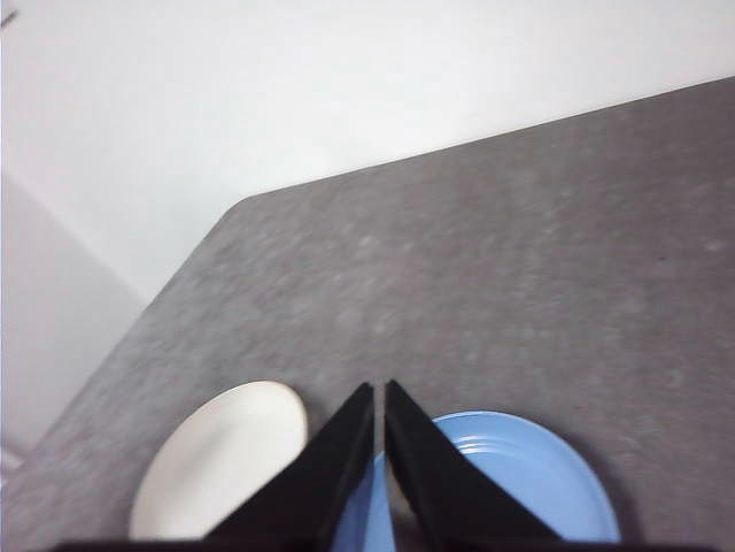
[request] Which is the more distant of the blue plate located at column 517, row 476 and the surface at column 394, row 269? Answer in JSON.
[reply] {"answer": "surface at column 394, row 269"}
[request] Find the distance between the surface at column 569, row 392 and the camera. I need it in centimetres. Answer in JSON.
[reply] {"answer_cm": 41.2}
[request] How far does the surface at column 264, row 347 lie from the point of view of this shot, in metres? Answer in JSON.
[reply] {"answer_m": 0.648}
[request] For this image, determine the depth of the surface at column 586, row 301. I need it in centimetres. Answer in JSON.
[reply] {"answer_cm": 46.5}
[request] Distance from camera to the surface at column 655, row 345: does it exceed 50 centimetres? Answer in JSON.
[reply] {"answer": false}
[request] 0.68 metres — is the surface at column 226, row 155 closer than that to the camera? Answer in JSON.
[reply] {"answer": false}
